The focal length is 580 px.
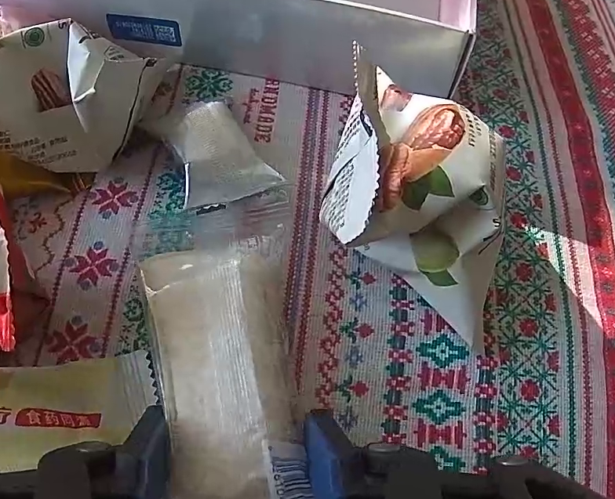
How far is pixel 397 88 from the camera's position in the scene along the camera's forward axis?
17.5 cm

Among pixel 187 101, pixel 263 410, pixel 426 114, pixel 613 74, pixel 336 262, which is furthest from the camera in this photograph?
pixel 613 74

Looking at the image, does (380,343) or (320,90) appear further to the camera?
(320,90)

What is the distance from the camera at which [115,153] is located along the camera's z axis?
19.4cm

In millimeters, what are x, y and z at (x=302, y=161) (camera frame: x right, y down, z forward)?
(-2, -32, 213)

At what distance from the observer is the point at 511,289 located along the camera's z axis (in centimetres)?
19.4

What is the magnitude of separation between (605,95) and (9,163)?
26.2 centimetres

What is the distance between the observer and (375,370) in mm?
175

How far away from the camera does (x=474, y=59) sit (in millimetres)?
252

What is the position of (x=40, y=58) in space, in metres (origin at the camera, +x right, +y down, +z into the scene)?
(-0.085, -0.064, 0.170)

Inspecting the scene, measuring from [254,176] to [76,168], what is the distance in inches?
2.52

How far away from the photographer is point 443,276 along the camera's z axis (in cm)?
16.7

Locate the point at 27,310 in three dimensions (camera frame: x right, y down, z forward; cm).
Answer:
(-8.8, 1.9, 17.0)

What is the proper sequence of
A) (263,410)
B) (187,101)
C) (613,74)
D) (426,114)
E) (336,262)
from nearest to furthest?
1. (263,410)
2. (426,114)
3. (336,262)
4. (187,101)
5. (613,74)

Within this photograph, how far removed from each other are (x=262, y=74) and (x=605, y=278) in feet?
0.51

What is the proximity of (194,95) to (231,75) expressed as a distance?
1.9 centimetres

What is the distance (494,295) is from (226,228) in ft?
0.31

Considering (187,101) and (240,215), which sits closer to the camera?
(240,215)

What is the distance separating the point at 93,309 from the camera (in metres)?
0.18

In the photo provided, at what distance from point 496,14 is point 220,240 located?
7.56 inches

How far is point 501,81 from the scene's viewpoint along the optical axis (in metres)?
0.25

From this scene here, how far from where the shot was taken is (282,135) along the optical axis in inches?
8.57
